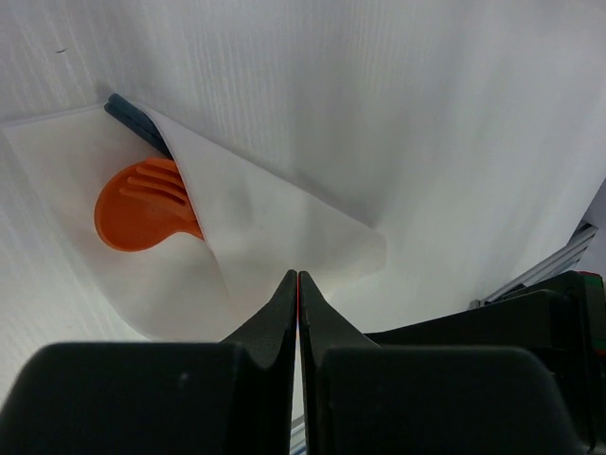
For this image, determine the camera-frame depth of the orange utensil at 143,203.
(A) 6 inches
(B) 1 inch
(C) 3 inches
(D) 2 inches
A
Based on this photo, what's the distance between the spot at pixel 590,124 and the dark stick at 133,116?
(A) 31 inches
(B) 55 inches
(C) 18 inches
C
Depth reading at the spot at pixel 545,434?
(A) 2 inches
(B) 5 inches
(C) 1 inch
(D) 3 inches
C
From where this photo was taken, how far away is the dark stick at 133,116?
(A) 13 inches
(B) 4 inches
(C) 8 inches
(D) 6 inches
D
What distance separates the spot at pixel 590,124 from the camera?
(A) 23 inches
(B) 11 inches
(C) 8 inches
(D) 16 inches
D
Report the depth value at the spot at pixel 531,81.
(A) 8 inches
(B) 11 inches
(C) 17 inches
B
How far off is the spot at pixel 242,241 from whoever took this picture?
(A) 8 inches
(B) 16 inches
A
